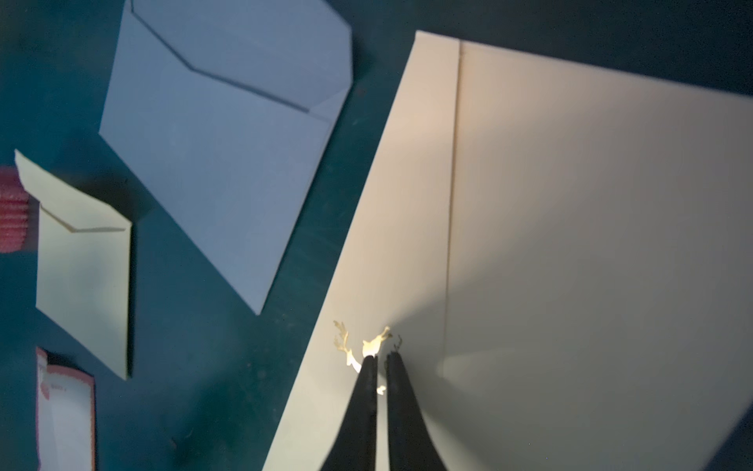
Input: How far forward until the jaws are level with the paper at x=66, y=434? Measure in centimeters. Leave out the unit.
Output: 7.1
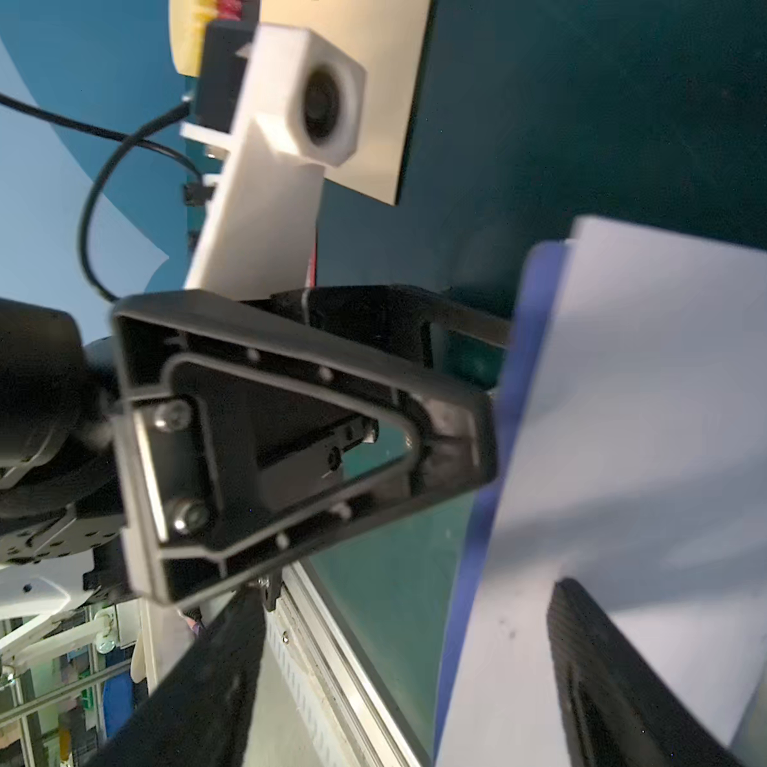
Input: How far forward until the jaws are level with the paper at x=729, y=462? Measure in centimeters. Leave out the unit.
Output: 1.4
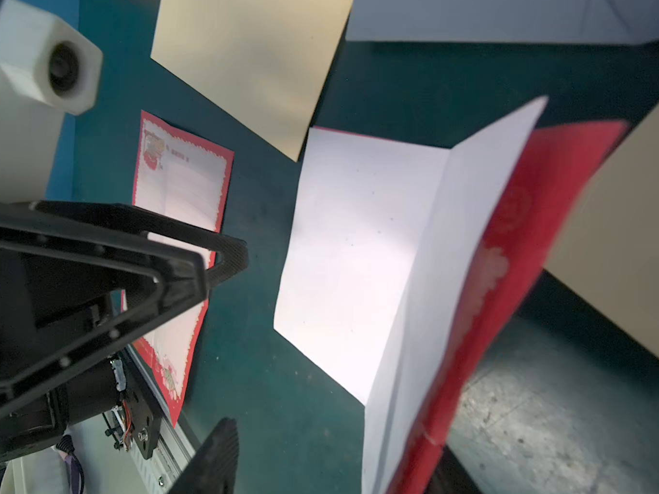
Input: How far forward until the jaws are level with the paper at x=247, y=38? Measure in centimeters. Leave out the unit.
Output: 19.6
